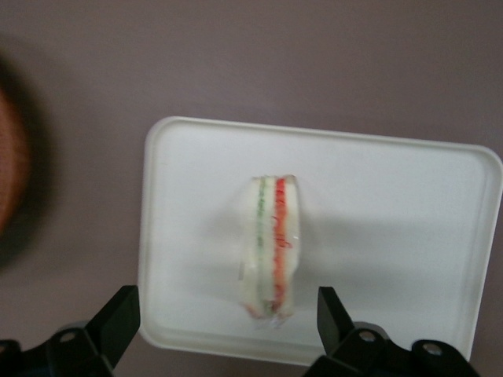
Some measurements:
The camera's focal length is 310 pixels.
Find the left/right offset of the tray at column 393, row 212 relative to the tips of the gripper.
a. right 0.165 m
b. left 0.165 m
a
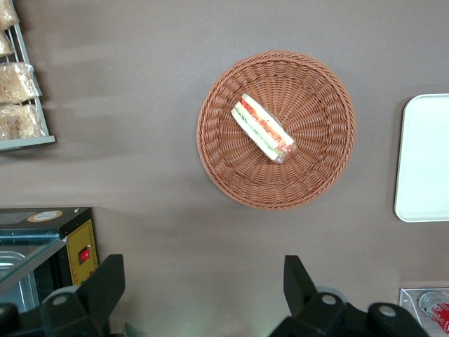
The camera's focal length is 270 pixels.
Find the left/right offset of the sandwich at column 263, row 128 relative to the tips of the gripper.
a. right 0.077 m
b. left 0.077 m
a
